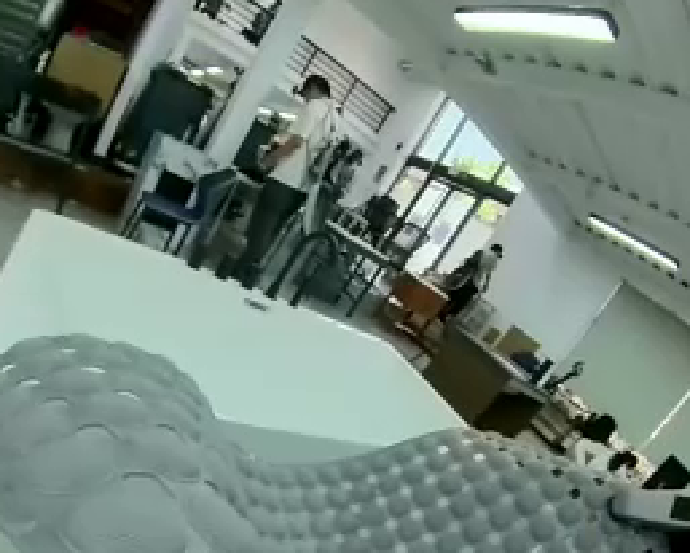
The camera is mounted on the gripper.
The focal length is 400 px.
1. Determine whether the spot @ [208, 315] or the spot at pixel [618, 181] is closer to the camera. Tell me briefly.
The closer one is the spot @ [208, 315].
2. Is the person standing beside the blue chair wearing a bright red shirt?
No, it's a pale shirt.
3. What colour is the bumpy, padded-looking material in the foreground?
Grey
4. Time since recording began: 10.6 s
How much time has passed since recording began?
10.6 seconds have passed since recording began.
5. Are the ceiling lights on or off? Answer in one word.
On
